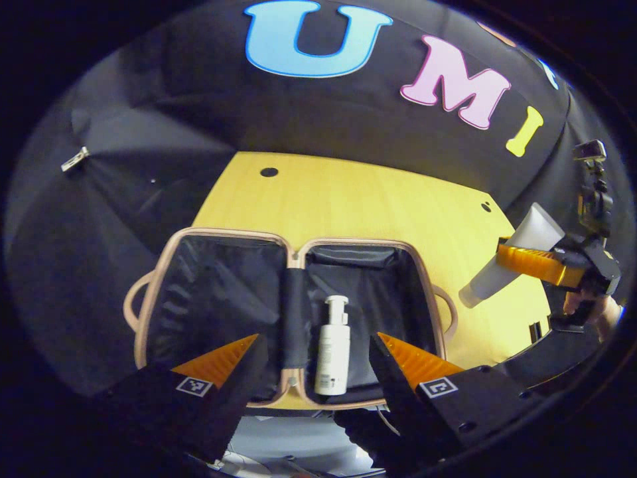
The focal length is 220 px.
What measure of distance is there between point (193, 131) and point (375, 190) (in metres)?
0.593

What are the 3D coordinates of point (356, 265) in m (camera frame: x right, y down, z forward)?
(0.071, 0.056, 0.396)

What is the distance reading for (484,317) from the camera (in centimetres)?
36.9

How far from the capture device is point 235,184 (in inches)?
22.07

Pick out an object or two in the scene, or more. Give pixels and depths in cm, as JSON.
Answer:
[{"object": "bottle", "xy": [332, 348], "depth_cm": 26.5}]

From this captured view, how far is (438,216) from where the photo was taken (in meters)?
0.585

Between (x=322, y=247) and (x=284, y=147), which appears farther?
(x=284, y=147)

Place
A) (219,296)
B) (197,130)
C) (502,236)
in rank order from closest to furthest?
(219,296)
(197,130)
(502,236)

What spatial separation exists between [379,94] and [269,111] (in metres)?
0.293

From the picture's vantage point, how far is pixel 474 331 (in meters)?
0.344

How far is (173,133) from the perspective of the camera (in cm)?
44.8

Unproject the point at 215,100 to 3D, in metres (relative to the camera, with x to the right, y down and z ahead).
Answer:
(-0.273, -0.412, 0.396)

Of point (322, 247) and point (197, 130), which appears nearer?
point (322, 247)

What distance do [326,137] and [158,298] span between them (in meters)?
0.607

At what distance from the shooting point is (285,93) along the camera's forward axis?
1.358 ft

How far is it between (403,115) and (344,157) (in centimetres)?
25.0

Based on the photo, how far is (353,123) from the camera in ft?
1.680

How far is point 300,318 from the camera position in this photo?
0.282m
